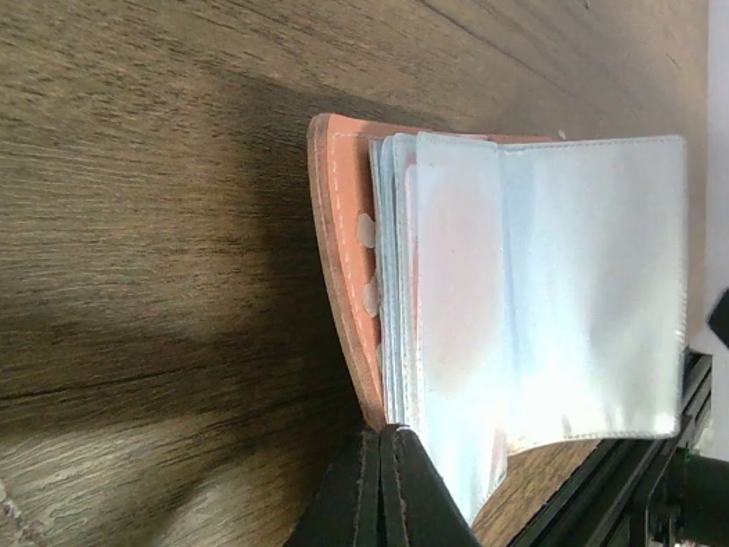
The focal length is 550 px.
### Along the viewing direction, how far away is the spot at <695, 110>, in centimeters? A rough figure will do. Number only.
53

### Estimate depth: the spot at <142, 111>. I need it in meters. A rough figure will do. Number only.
0.08

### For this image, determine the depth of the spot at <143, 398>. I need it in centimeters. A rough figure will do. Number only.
9

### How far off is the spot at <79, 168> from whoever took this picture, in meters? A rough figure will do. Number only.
0.08

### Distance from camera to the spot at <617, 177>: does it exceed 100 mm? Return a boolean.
True

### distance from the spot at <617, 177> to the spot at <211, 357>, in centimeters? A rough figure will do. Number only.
13

